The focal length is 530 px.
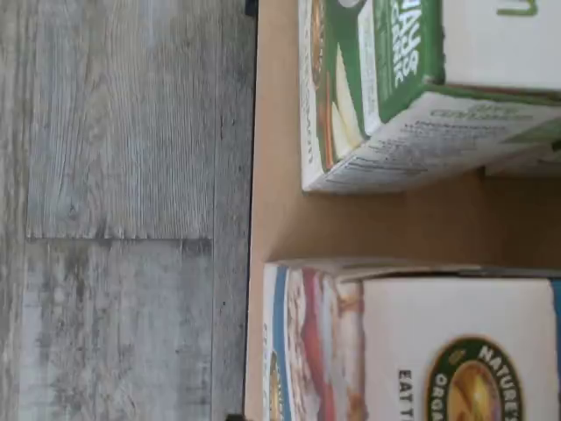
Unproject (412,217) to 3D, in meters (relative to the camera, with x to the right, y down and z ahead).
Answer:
(0.075, -0.002, 0.318)

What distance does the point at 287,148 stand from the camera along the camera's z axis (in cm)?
31.7

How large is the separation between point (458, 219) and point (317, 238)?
86 millimetres

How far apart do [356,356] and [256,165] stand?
21.8 centimetres

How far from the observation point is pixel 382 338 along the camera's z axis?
0.109 meters

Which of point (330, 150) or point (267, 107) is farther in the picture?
point (267, 107)

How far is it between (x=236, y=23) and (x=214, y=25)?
0.017m

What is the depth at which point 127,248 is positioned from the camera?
0.384 meters

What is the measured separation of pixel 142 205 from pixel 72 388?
0.137 meters

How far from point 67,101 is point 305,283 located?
0.998ft

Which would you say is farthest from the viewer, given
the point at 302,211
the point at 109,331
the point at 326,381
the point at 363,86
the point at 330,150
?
the point at 109,331

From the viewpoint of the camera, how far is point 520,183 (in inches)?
12.76

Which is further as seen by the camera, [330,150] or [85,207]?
[85,207]

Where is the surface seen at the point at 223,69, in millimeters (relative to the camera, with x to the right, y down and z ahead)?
(-48, -113, 399)

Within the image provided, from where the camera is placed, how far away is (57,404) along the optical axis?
0.372 meters

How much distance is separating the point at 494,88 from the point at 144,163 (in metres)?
0.312

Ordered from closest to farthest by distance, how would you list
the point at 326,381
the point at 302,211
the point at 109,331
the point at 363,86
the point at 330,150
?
the point at 326,381 → the point at 363,86 → the point at 330,150 → the point at 302,211 → the point at 109,331

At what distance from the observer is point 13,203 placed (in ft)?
1.250

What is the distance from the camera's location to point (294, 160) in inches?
12.47

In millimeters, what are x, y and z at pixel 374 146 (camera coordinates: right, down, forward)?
(28, -24, 173)

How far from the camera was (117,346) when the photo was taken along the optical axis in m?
0.378

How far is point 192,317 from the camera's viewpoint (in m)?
0.384

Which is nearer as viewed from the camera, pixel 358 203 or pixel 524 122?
pixel 524 122
